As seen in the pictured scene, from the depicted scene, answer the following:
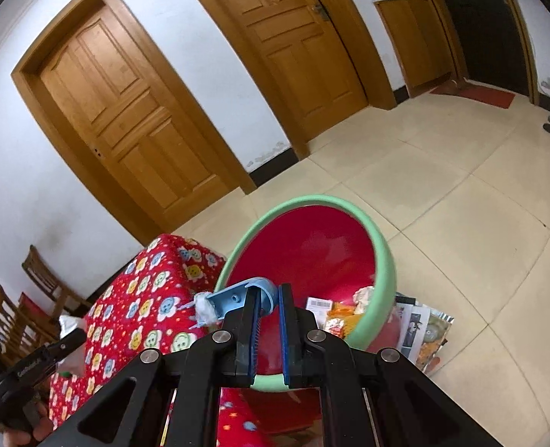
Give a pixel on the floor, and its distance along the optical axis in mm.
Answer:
[467,205], 717 mm

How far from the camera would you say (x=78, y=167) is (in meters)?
1.169

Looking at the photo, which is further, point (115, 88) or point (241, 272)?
point (115, 88)

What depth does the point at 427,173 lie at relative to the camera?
95.2cm

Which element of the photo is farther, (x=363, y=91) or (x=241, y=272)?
(x=363, y=91)

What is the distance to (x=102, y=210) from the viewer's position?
1385 millimetres

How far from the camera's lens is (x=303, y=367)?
65mm

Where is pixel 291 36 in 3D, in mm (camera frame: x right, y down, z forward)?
(127, -1387, 1333)

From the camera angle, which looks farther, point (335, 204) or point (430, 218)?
point (430, 218)

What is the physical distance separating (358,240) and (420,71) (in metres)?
2.088

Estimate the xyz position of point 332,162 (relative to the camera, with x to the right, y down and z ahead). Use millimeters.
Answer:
(362, -384, 1421)

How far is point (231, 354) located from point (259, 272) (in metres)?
0.305

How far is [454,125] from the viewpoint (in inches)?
42.03

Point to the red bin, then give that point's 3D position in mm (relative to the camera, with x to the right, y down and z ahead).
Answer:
(385, 270), at (100, 42, 194)

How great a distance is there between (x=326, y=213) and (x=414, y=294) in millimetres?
550

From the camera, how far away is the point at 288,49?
1.384 metres

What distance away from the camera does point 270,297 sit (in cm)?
11.3

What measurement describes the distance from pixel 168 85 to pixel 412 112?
1681 millimetres

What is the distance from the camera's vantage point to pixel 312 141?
177.0 centimetres
